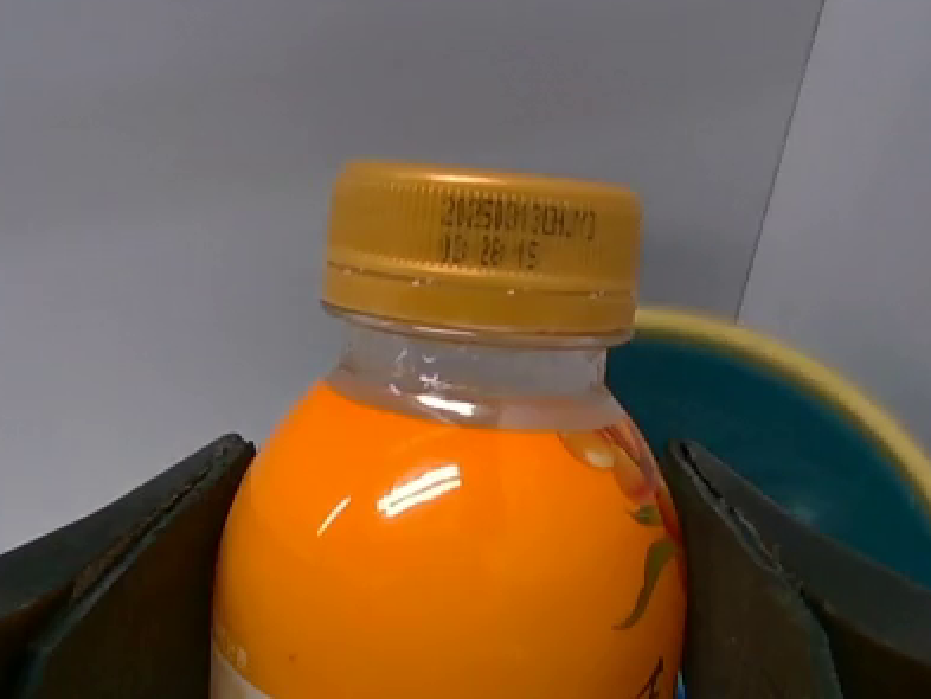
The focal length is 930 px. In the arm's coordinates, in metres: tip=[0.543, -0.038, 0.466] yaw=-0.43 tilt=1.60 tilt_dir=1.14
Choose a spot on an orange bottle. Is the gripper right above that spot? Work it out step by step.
Orange bottle: at (453, 652)
Spot straight below the gripper: (458, 460)
Gap right in the image ≈ 0.003 m
Gap up in the image ≈ -0.046 m
Image right, in the arm's axes = (cos(yaw), sin(yaw)) = (cos(-0.43), sin(-0.43)) = (0.909, -0.417)
Image up, in the arm's axes = (-sin(yaw), cos(yaw)) = (0.417, 0.909)
Move = gap right * image right + gap up * image up = 0.003 * (0.909, -0.417) + (-0.046) * (0.417, 0.909) = (-0.016, -0.043) m
Target = tip + move = (0.543, -0.038) + (-0.016, -0.043) = (0.527, -0.081) m
Length of the move = sqrt((-0.016)^2 + (-0.043)^2) = 0.046 m
Lined up (within 0.02 m)? 0.046 >= 0.02, so no
